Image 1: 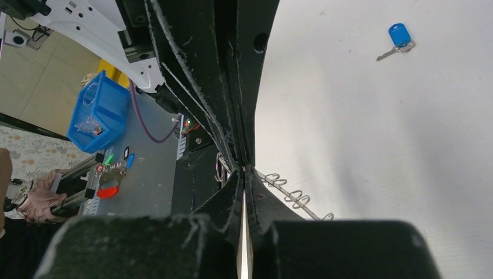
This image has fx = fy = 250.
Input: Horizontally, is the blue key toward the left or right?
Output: right
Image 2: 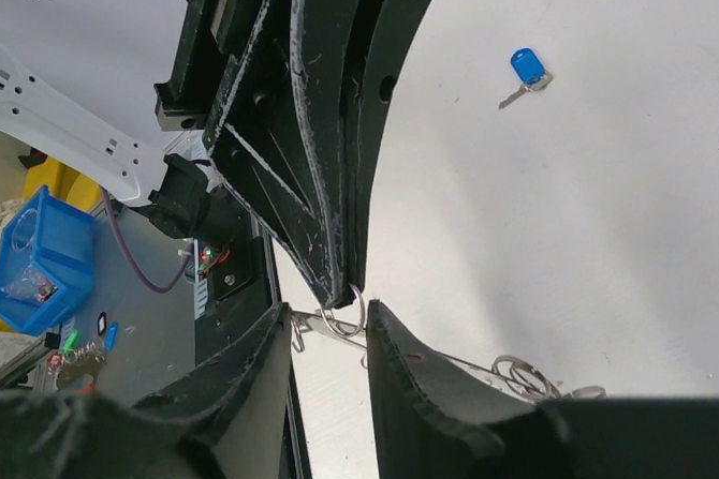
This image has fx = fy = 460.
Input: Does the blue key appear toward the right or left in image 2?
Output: right
